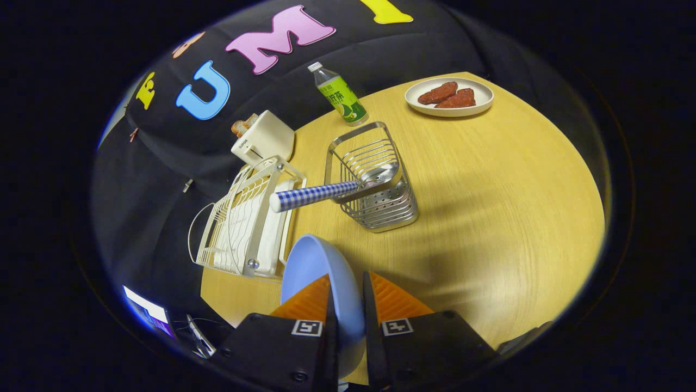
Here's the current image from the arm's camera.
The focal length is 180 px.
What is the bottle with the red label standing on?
The bottle's label is green; it's on the table.
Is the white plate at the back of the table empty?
No, there is reddish-brown food on it.
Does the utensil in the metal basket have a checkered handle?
Yes, blue and white checks.
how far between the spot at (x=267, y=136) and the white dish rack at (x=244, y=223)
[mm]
267
